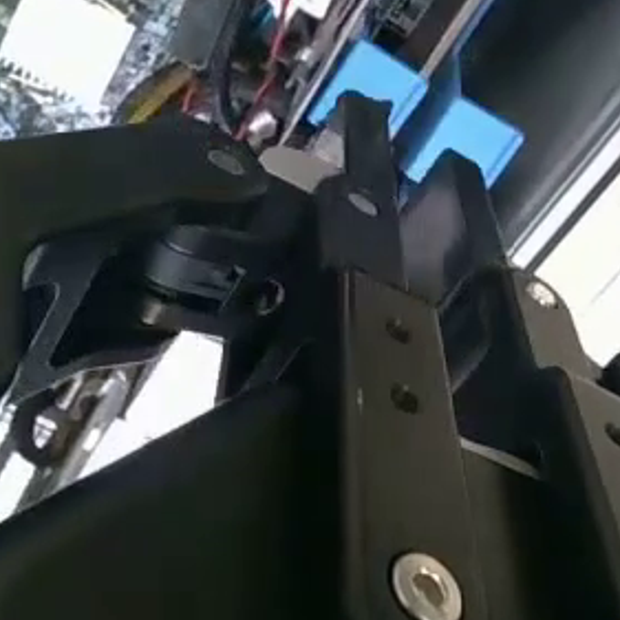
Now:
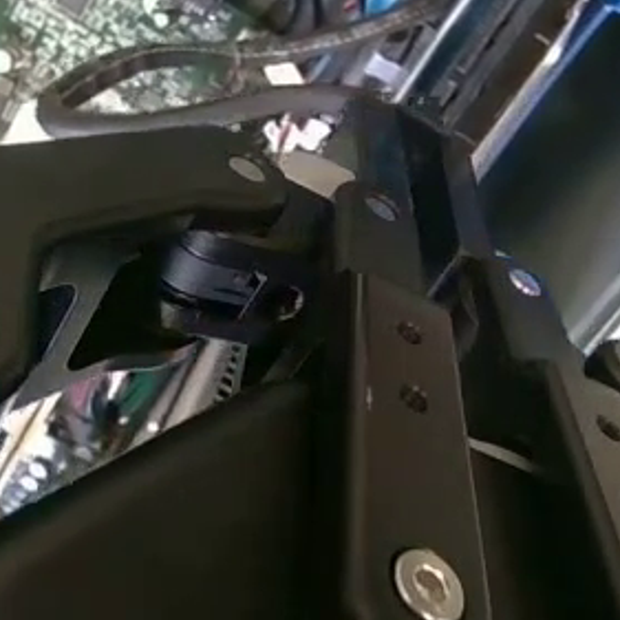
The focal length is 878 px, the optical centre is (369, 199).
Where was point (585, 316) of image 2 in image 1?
[567, 155]
